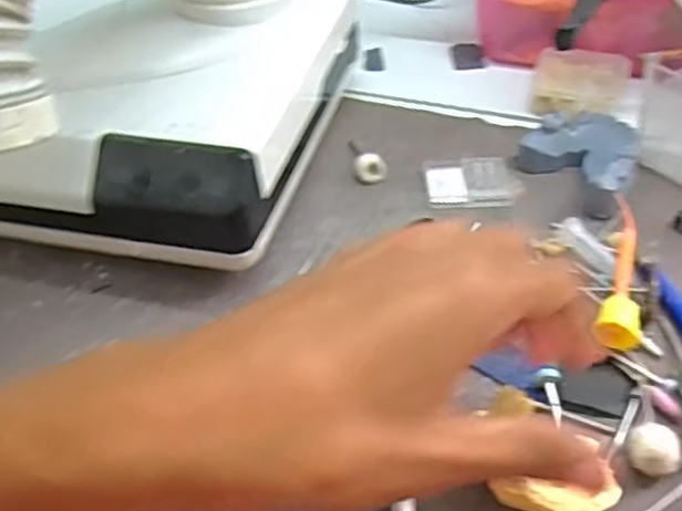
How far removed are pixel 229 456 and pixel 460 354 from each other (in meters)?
0.069

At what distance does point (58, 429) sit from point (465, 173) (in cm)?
27.7

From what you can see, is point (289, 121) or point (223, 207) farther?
point (289, 121)

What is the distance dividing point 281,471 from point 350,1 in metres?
0.330

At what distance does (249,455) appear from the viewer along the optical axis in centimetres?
17.7

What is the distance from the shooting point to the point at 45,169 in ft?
1.114

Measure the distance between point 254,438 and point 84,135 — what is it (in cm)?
20.9

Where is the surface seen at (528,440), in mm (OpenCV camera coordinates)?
(54, 54, 211)

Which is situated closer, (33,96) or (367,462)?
(367,462)

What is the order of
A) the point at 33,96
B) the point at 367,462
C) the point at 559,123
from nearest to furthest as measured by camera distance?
the point at 367,462, the point at 33,96, the point at 559,123

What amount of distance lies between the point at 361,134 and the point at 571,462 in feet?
0.887

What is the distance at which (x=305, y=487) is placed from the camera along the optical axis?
7.24 inches

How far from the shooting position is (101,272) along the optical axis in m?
0.363

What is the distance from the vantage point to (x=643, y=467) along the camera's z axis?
10.57 inches

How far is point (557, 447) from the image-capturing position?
0.699 feet

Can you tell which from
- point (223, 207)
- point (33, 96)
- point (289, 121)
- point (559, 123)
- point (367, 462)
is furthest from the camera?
point (559, 123)

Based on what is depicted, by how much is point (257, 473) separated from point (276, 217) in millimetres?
194

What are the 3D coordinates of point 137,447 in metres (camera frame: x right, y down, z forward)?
(-0.047, 0.044, 0.170)

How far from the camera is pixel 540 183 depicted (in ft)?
1.323

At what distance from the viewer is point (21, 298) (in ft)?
1.184

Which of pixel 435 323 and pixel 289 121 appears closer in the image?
pixel 435 323

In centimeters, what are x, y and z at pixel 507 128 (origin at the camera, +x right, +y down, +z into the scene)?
(10.2, -7.8, 44.8)

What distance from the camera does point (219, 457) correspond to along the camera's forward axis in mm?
175
